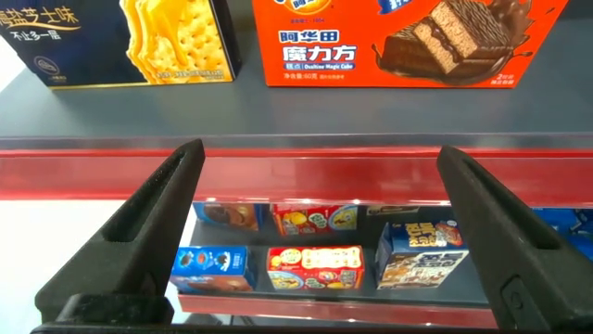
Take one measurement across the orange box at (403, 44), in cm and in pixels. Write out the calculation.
Real span ≈ 18.3 cm
Opposite edges: (260, 44), (541, 44)
Span in the image = 541 - 260 = 281 px
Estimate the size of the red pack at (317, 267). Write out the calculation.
Real span ≈ 14.7 cm
Opposite edges: (268, 269), (363, 267)
Span in the image = √((363 - 268)² + (269 - 267)²) = 95 px
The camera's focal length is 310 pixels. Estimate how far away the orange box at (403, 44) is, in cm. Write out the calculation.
Distance from the camera = focal length · real span / span in the image = 310 · 18.3 / 281 = 20.2 cm
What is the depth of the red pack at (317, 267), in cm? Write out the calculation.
Distance from the camera = focal length · real span / span in the image = 310 · 14.7 / 95 = 48.0 cm
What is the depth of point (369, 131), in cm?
20.3
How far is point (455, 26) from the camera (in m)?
0.192
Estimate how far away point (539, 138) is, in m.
0.198
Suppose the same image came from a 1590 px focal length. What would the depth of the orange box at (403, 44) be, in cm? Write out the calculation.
Distance from the camera = focal length · real span / span in the image = 1590 · 18.3 / 281 = 103.5 cm
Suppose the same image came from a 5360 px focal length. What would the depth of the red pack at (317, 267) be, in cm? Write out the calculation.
Distance from the camera = focal length · real span / span in the image = 5360 · 14.7 / 95 = 829.4 cm
